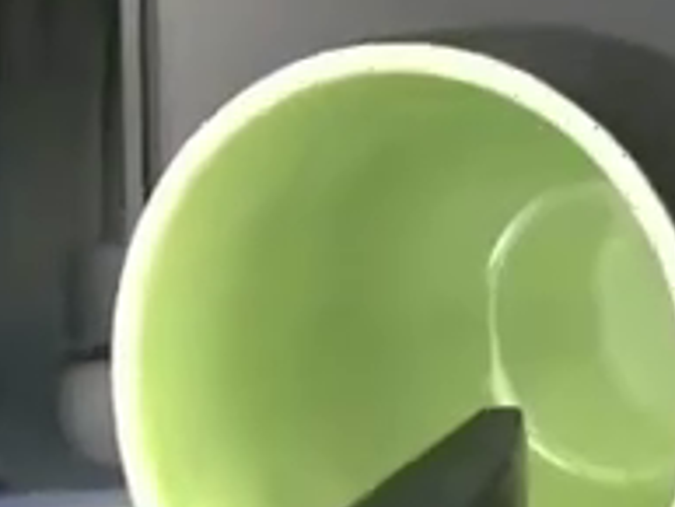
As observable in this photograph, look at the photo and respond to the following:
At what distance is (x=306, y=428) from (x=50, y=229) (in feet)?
1.452

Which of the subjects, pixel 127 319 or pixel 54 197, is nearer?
pixel 127 319

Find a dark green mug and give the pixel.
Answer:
[414,410]

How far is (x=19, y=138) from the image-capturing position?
608 millimetres

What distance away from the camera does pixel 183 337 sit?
16.0 cm

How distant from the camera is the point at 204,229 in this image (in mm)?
156

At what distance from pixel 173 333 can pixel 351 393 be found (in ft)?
0.119

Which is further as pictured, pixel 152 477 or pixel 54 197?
pixel 54 197

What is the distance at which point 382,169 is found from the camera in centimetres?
17.0

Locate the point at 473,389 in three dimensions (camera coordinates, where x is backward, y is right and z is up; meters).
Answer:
(-0.202, 0.025, -0.024)

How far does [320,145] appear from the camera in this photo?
0.510ft

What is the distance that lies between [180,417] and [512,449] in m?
0.076

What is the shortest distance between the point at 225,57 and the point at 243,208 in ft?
0.449

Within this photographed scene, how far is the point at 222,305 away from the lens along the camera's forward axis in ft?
0.537

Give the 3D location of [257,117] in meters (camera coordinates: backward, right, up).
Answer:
(-0.143, -0.009, 0.017)

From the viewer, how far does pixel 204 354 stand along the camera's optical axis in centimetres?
16.3

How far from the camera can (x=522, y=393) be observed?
20.7 centimetres
